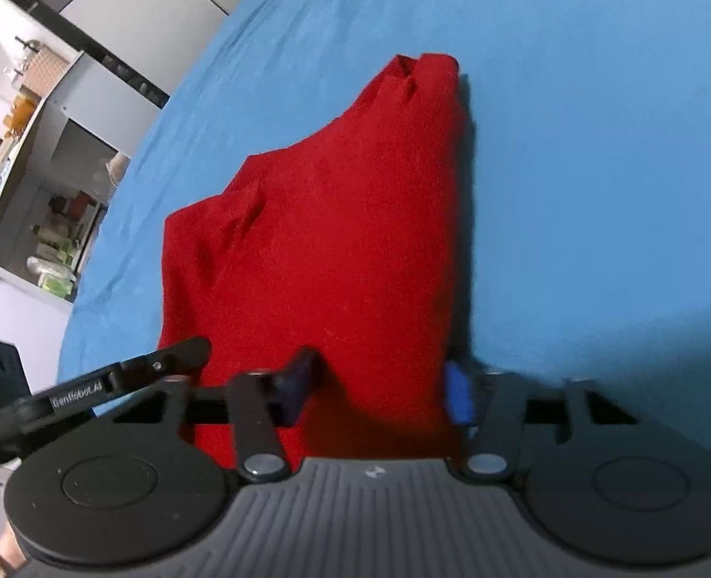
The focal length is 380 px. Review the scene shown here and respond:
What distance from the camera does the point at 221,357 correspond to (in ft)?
0.64

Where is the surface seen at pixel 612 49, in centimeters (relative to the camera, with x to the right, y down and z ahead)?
(14.5, -13.7, 14.6)

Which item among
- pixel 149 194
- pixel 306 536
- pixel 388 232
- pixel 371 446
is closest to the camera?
pixel 306 536

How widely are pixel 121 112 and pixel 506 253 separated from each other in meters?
1.08

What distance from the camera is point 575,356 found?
0.12 meters

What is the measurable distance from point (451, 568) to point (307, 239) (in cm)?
15.8

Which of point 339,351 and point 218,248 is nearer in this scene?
point 339,351

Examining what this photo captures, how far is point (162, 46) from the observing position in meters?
0.93

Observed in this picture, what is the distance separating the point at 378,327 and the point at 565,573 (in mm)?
107

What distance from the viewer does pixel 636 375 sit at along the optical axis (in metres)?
0.10

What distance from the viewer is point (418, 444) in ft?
0.38

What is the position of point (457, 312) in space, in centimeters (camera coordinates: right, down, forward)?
(3.9, 0.9, 14.3)

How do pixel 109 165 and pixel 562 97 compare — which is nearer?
pixel 562 97

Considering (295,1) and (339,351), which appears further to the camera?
(295,1)

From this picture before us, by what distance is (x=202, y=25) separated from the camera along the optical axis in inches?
42.06

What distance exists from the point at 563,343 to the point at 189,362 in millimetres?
185

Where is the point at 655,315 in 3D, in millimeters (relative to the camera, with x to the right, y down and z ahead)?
(104, 11, 101)

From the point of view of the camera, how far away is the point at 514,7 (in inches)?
8.18

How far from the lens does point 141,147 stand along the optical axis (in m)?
0.65

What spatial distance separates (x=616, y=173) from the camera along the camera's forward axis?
128 millimetres

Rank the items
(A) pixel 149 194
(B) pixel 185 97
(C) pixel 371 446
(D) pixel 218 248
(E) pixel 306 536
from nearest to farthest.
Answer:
(E) pixel 306 536 → (C) pixel 371 446 → (D) pixel 218 248 → (A) pixel 149 194 → (B) pixel 185 97

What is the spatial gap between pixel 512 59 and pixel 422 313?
0.578ft

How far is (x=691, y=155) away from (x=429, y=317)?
0.14 metres
